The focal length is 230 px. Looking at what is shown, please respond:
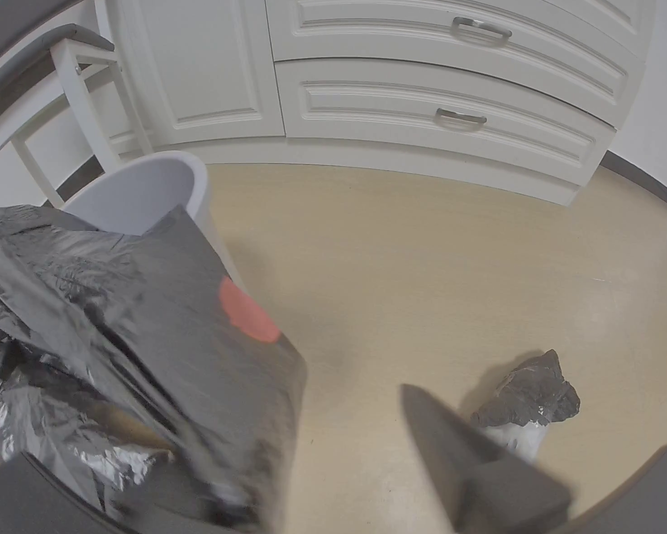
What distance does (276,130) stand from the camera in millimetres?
524

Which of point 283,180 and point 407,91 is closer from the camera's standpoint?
point 407,91

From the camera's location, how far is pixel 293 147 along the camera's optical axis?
22.08 inches

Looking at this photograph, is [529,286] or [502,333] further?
[529,286]

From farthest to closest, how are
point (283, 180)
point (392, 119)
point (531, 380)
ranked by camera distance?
1. point (283, 180)
2. point (392, 119)
3. point (531, 380)

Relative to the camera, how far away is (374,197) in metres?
0.50

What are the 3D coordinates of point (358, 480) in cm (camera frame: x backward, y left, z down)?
(-20.5, -2.7, 23.8)

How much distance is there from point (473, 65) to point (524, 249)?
37.3 cm

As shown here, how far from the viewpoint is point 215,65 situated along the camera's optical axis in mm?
399

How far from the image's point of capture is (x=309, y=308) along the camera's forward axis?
344 millimetres

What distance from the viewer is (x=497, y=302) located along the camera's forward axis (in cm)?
32.8

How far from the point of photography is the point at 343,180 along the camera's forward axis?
54.5 centimetres

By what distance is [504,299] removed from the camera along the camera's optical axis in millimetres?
330

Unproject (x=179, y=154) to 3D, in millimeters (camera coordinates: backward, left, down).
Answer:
(-170, 134, -97)

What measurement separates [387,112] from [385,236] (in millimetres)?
274

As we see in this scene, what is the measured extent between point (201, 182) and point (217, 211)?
410 mm

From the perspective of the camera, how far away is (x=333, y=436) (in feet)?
0.78

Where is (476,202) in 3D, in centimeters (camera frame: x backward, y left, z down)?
(-48.2, -33.1, -15.1)

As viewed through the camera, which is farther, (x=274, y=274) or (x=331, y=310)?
(x=274, y=274)

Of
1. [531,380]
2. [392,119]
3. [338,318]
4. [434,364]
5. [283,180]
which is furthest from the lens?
[283,180]

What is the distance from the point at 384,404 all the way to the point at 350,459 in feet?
0.25

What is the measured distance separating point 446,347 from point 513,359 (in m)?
0.11

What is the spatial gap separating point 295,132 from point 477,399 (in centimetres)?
63.0
